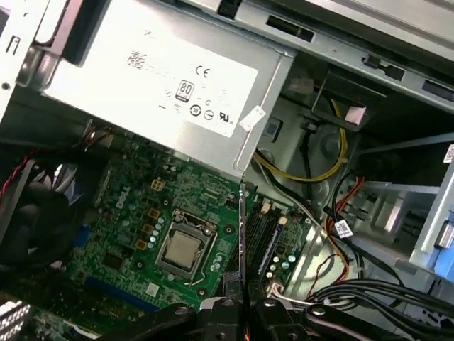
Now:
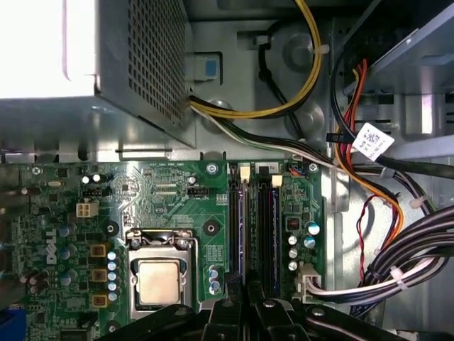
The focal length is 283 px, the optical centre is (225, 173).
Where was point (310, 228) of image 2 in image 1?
[289, 256]
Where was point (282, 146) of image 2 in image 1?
[295, 200]
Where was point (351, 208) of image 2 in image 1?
[320, 255]
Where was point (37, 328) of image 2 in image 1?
[93, 244]
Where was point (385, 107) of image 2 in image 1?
[368, 203]
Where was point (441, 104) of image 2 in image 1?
[403, 216]
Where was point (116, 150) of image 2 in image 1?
[189, 154]
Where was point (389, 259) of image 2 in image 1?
[327, 293]
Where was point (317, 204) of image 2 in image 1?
[300, 244]
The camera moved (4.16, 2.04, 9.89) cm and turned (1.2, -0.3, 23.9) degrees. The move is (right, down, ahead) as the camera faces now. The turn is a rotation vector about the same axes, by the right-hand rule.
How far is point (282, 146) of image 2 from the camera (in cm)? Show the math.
Same point in image 1: (295, 200)
Lens distortion: small
Without the rotation = (295, 200) rotated by (-1.2, 0.3, -23.9) degrees = (303, 175)
Parallax in y = 175 − 146 = 29 px
Pixels from centre = 175 − 173 = 2 px
Depth = (focal length × move down − pixels from centre × move ahead) ÷ parallax = (283 × 2.04 − 2 × 9.89) ÷ 29 = (577.32 − 19.78) ÷ 29 = 557.54 ÷ 29 = 19.2 cm
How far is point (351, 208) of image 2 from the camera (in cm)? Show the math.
Same point in image 1: (320, 255)
Lens distortion: small
Without the rotation = (320, 255) rotated by (-1.2, 0.3, -23.9) degrees = (349, 215)
Parallax in y = 215 − 208 = 7 px, too small to triangulate
Estimated depth ≈ 21.1 cm
